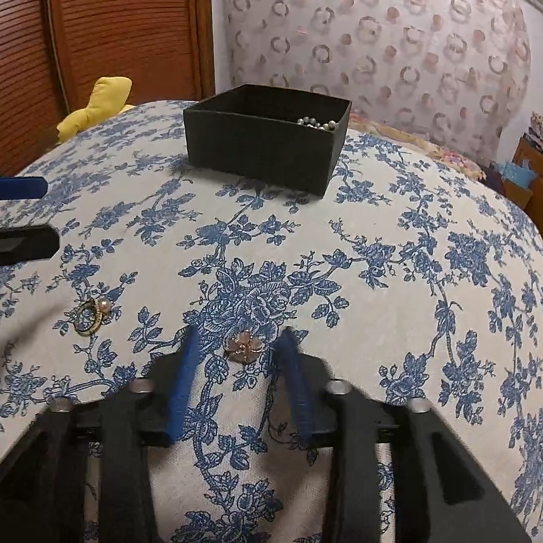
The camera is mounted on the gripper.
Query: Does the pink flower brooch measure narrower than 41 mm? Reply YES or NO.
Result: YES
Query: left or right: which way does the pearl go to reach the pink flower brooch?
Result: right
